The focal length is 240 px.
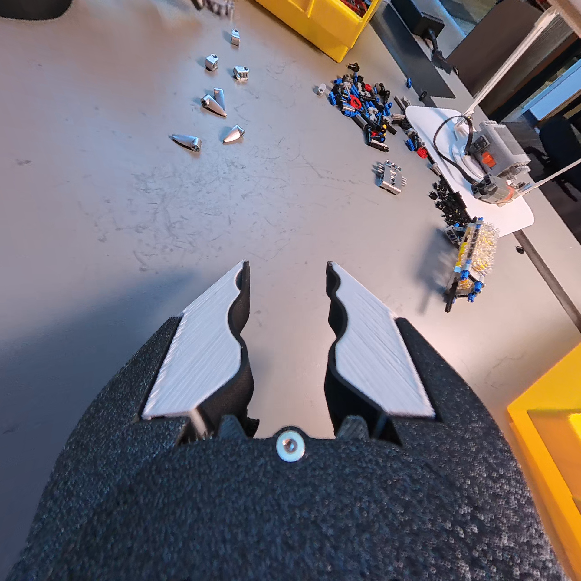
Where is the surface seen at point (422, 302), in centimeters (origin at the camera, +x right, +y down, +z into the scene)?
(12.8, 1.2, 23.6)

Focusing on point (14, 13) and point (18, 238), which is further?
point (14, 13)

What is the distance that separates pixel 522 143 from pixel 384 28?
295.8 cm

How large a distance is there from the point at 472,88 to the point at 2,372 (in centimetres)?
298.0

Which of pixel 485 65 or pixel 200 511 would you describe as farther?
pixel 485 65

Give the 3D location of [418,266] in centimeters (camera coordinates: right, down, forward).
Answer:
(13.2, -2.5, 25.1)

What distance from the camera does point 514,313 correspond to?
0.921 feet

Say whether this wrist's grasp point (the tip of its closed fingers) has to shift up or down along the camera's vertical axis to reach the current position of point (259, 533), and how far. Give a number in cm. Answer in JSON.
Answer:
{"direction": "down", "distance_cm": 5.5}

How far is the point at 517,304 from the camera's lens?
0.289 meters

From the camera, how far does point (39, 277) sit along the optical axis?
0.448 feet

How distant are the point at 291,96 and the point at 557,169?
192.5cm

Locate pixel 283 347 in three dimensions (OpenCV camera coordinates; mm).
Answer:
(-5, 40, 172)

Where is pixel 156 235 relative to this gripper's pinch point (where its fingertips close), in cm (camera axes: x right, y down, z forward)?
(-9.2, -2.4, 1.5)

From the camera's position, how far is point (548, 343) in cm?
28.3

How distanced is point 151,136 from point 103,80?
60 mm

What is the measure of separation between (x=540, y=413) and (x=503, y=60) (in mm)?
2783

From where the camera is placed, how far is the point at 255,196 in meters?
0.209

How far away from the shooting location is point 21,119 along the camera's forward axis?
0.162 metres

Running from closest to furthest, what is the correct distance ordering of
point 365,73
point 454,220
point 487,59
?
1. point 454,220
2. point 365,73
3. point 487,59

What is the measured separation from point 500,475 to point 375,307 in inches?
2.30

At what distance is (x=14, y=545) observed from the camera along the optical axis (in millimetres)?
102

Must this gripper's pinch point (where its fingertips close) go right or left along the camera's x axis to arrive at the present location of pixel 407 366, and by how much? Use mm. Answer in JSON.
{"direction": "right", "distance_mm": 36}

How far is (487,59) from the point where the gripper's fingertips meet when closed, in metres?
2.664

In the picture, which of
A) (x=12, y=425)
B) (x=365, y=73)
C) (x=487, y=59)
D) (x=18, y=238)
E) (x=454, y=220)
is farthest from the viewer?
(x=487, y=59)

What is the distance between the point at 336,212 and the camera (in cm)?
23.7

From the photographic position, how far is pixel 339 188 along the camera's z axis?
0.250 m

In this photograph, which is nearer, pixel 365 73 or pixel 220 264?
pixel 220 264
